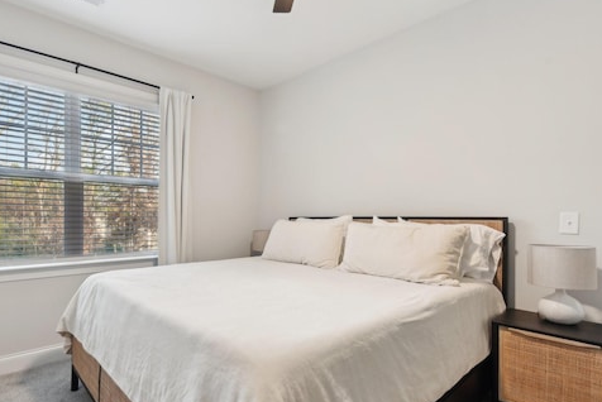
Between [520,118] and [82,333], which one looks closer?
[82,333]

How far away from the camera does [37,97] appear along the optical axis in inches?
98.2

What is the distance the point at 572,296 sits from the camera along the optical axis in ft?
6.77

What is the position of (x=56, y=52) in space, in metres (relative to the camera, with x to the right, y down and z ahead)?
(-1.93, -1.16, 2.54)

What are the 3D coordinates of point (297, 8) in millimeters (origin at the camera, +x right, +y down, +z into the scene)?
(-41, -1420, 2569)

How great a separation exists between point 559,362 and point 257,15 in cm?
287

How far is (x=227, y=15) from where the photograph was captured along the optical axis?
262 centimetres

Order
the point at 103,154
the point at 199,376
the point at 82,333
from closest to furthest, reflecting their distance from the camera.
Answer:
1. the point at 199,376
2. the point at 82,333
3. the point at 103,154

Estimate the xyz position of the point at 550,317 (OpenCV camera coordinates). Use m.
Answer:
(1.31, 0.62, 1.90)

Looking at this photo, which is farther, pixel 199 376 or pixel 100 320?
pixel 100 320

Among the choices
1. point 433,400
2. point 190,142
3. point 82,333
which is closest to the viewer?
point 433,400

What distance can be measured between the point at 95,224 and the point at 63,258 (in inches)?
14.4

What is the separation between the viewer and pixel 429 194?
2733mm

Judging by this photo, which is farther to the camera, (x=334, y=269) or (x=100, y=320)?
(x=334, y=269)

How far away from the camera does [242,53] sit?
10.6ft

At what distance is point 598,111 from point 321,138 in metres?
2.04

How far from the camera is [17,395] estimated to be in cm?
196

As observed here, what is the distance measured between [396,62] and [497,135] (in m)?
1.04

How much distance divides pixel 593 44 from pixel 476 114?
66 centimetres

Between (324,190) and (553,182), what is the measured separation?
1.80 meters

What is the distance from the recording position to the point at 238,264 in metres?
2.66

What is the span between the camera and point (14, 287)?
7.56 feet

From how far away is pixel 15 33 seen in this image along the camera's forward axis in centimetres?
234
